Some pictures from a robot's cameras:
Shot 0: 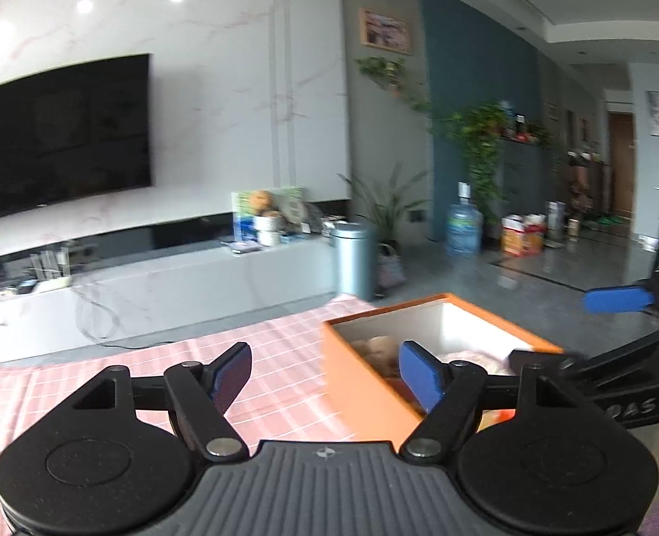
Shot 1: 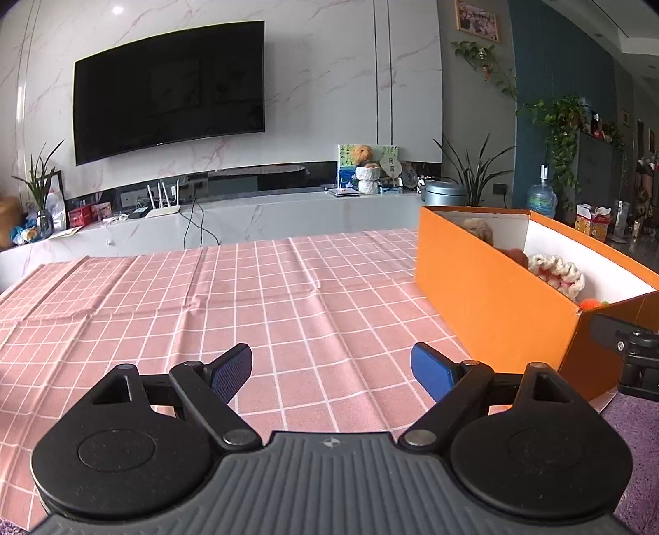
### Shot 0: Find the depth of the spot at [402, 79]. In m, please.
2.12 m

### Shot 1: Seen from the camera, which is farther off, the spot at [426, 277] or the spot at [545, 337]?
The spot at [426, 277]

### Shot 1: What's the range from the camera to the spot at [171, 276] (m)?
0.49 m

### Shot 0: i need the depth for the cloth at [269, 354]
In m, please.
0.57 m

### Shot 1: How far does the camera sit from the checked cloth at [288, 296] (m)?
0.42 m

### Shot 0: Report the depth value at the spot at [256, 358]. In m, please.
0.55 m

